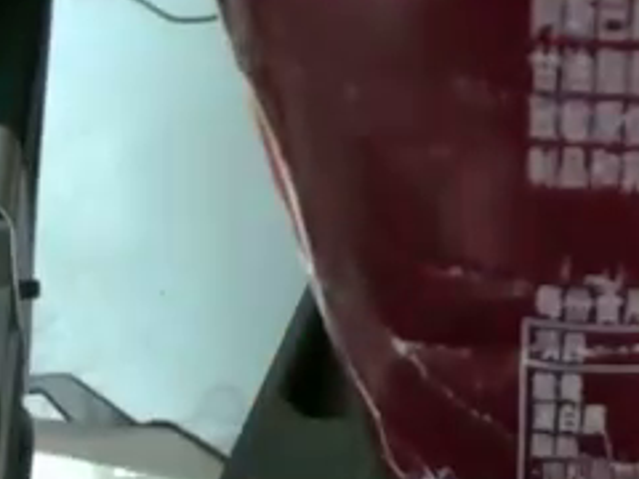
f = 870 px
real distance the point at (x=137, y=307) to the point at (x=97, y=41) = 50 cm
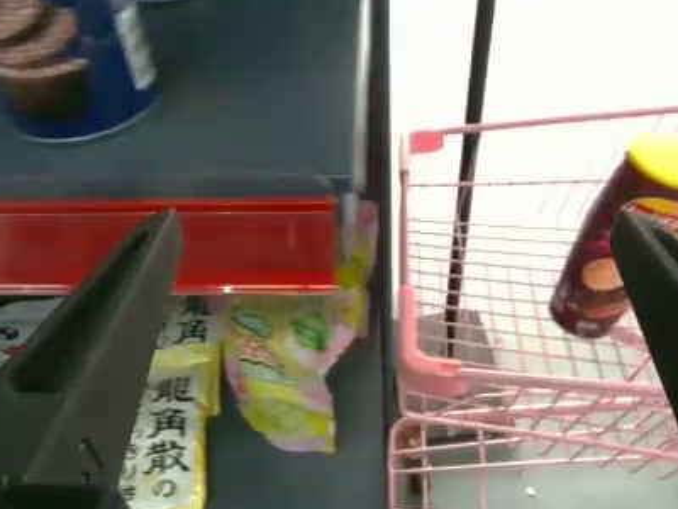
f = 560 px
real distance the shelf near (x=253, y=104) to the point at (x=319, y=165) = 6 cm
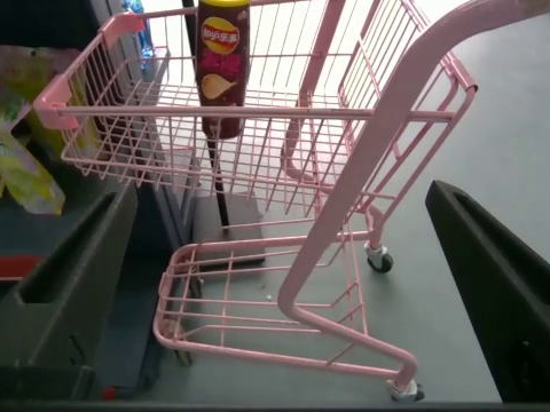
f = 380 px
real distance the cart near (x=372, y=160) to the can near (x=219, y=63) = 26 cm
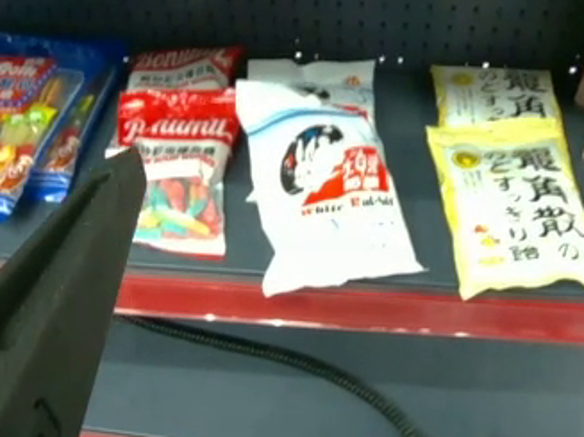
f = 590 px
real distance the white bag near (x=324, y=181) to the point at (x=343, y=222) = 4 cm
